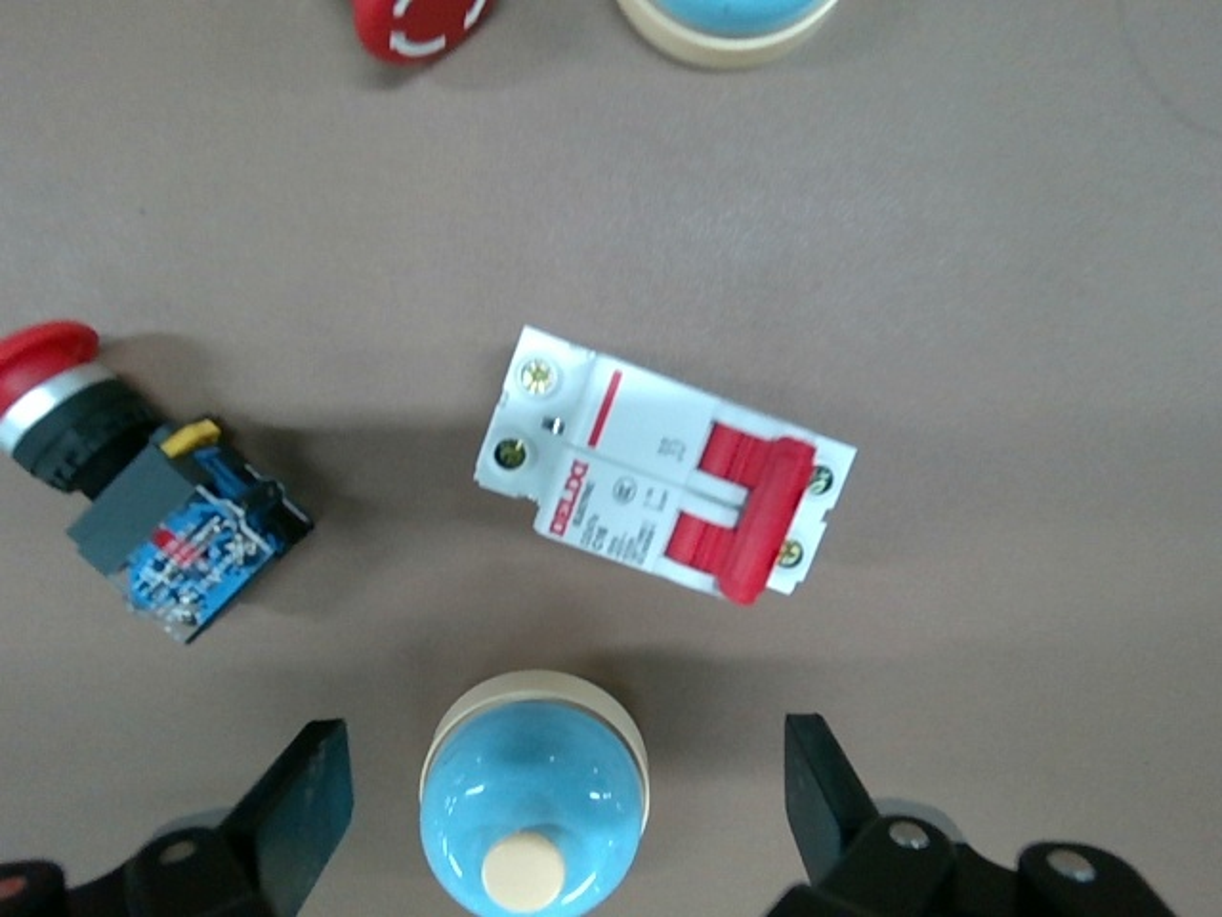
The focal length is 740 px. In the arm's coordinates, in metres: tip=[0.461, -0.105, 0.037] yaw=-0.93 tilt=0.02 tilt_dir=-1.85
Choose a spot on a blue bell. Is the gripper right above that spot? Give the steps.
Blue bell: pixel (531, 805)
Spot straight below the gripper: (573, 652)
Gap right in the image ≈ -0.009 m
Gap up in the image ≈ -0.024 m
Image right, in the arm's axes = (cos(yaw), sin(yaw)) = (cos(-0.93), sin(-0.93)) = (0.598, -0.802)
Image up, in the arm's axes = (-sin(yaw), cos(yaw)) = (0.802, 0.598)
Move = gap right × image right + gap up × image up = -0.009 × (0.598, -0.802) + (-0.024) × (0.802, 0.598) = (-0.025, -0.007) m
Goal = tip + move = (0.461, -0.105) + (-0.025, -0.007) = (0.436, -0.112) m
Length of the move = √((-0.025)² + (-0.007)²) = 0.026 m
Lined up (within 0.02 m)? 0.026 ≥ 0.02, so no
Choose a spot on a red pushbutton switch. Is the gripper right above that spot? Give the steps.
Red pushbutton switch: pixel (134, 497)
Spot straight below the gripper: (573, 652)
Gap right in the image ≈ -0.100 m
Gap up in the image ≈ 0.051 m
Image right, in the arm's axes = (cos(yaw), sin(yaw)) = (cos(-0.93), sin(-0.93)) = (0.598, -0.802)
Image up, in the arm's axes = (-sin(yaw), cos(yaw)) = (0.802, 0.598)
Move = gap right × image right + gap up × image up = -0.100 × (0.598, -0.802) + 0.051 × (0.802, 0.598) = (-0.019, 0.111) m
Goal = tip + move = (0.461, -0.105) + (-0.019, 0.111) = (0.442, 0.006) m
Length of the move = √((-0.019)² + 0.111²) = 0.113 m
Lined up (within 0.02 m)? 0.113 ≥ 0.02, so no
